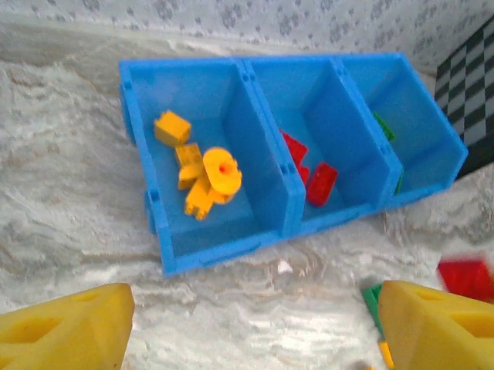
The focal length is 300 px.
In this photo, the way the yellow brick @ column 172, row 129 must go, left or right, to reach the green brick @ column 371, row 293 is right.
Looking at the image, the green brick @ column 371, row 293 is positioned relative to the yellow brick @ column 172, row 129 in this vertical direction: down.
